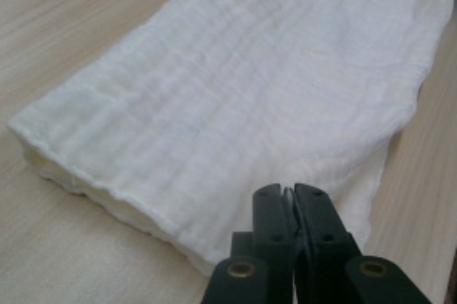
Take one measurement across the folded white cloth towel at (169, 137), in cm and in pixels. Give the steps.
Physical size ≈ 15.4 cm
Endpoints: (18, 137), (390, 137)
Size in pixels = 390 − 18 = 372 px
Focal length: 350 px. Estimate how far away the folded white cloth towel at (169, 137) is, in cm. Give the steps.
Depth = focal length × physical size / size in pixels = 350 × 15.4 / 372 = 14.5 cm
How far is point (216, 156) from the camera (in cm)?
13.0
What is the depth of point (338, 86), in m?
0.183
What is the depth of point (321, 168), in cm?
14.2
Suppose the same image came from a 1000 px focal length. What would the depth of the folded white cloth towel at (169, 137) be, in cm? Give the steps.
Depth = focal length × physical size / size in pixels = 1000 × 15.4 / 372 = 41.4 cm
